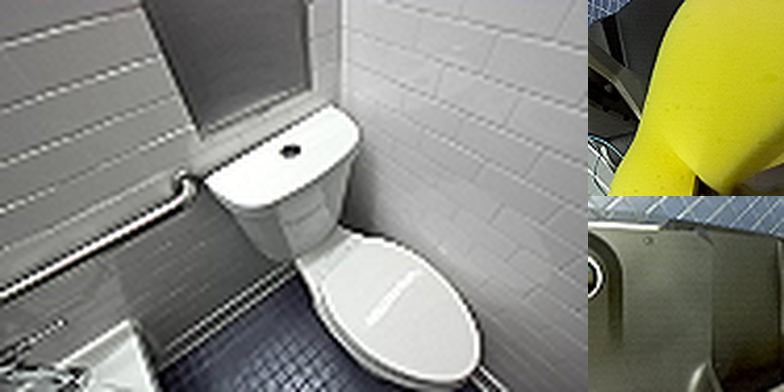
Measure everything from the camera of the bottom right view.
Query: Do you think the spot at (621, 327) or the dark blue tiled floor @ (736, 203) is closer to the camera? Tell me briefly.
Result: It looks like the spot at (621, 327) is nearer.
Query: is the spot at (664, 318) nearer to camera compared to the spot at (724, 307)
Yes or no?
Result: Yes.
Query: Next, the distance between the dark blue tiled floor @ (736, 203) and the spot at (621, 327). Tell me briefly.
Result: Best guess: 48 cm.
